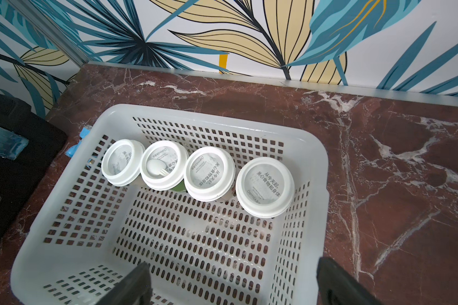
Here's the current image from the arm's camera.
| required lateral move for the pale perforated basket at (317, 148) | right |
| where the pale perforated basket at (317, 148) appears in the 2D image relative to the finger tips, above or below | above |
